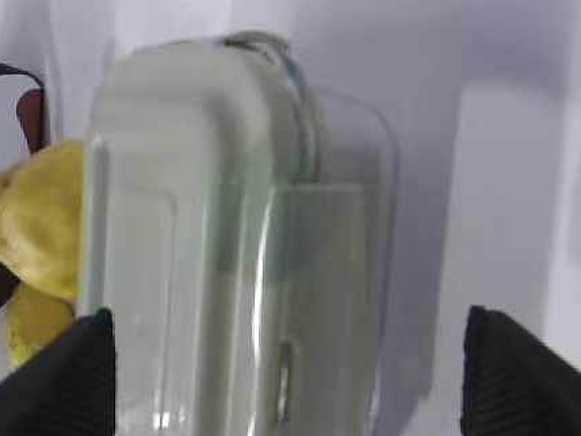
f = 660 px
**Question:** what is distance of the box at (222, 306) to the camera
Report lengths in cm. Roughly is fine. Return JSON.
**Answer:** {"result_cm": 15}

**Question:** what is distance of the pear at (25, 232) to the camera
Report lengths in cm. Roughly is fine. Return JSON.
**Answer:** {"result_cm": 26}

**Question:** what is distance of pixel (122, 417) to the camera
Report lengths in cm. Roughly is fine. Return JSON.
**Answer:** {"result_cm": 19}

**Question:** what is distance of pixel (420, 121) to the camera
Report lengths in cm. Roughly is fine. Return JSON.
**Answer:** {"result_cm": 18}

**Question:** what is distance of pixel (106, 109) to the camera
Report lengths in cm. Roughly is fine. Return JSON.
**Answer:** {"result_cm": 19}

